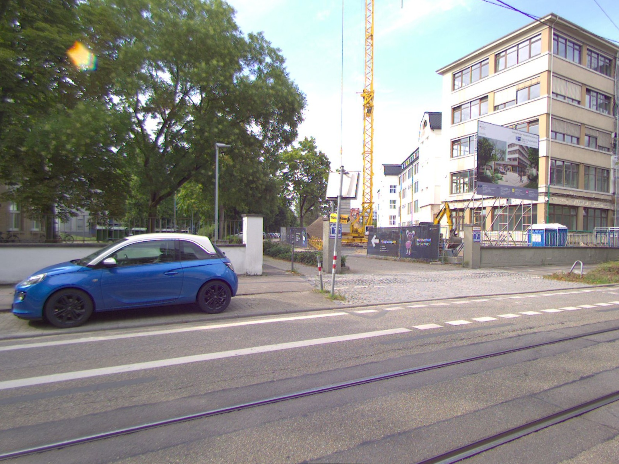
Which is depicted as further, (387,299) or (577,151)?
(577,151)

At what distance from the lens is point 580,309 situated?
7571 millimetres

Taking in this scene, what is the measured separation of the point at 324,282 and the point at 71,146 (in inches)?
447

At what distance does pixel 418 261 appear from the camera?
19.1 m

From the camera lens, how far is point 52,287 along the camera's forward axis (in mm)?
6322

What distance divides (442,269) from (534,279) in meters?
3.28

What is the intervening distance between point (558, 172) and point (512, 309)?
139ft

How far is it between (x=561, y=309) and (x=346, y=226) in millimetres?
33688

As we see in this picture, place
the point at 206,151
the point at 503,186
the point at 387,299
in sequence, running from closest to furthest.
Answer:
1. the point at 387,299
2. the point at 206,151
3. the point at 503,186

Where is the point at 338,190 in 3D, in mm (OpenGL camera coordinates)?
(724, 976, -9390)

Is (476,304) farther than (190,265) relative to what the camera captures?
Yes

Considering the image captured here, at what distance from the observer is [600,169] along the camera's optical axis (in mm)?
40165

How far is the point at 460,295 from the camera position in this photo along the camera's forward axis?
998 cm

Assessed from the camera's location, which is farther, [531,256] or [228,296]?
[531,256]

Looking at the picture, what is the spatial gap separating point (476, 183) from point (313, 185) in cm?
2420

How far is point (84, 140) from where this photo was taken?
15491 mm

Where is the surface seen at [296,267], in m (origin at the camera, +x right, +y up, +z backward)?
(-0.48, -1.27, -14.08)

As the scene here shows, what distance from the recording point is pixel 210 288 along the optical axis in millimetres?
7441

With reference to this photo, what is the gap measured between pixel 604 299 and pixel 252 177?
14334 mm

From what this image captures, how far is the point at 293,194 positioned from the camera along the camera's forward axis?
139 feet

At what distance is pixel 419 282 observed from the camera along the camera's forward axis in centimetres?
1193

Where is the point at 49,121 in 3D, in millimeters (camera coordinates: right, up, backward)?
(-9590, 3916, -14804)

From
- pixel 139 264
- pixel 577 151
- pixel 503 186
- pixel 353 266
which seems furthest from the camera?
pixel 577 151
